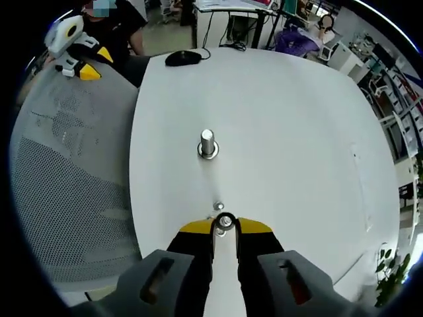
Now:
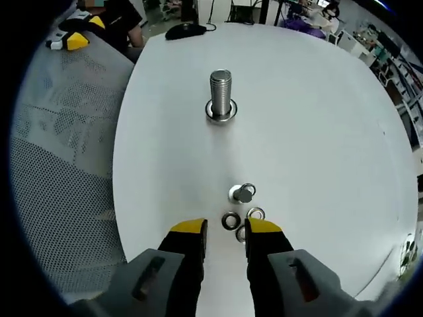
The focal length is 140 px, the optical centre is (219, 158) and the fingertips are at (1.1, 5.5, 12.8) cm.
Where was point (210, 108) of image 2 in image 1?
[200, 148]
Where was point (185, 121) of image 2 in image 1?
[182, 154]
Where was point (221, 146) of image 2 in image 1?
[208, 176]
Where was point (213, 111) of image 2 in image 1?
[202, 151]
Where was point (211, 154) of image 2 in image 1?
[201, 180]
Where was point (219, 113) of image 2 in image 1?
[207, 153]
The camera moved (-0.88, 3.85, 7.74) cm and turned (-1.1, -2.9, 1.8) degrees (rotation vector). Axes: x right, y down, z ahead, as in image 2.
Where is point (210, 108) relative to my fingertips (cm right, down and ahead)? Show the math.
Match in image 1: (200, 148)
Lens distortion: small
With the camera's turn undone = (200, 148) rotated by (1.1, 2.9, -1.8) degrees = (207, 146)
Shift in y = 146 - 108 = 38 px
Pixels from centre = 146 - 158 = -12 px
Depth = (focal length × move down - pixels from centre × move ahead) / shift = (140 × 3.85 - (-12) × 7.74) / 38 = (539 - (-92.88)) / 38 = 631.88 / 38 = 16.6 cm
Right of the camera ≈ -1.1 cm
Down from the camera ≈ -6.2 cm
Offset = (right, down, depth) - fingertips = (-1.1, -6.2, 16.6) - (1.1, 5.5, 12.8) = (-2.2, -11.7, 3.8) cm
If I closed now, would that point be between the fingertips? no
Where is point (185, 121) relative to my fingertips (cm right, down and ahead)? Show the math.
Match in image 1: (182, 154)
Lens distortion: too large to triangulate
Estimated depth ≈ 17.2 cm
Right of the camera ≈ -4.4 cm
Down from the camera ≈ -4.8 cm
Offset = (right, down, depth) - fingertips = (-4.4, -4.8, 17.2) - (1.1, 5.5, 12.8) = (-5.5, -10.3, 4.4) cm
If I closed now, would that point be between the fingertips? no
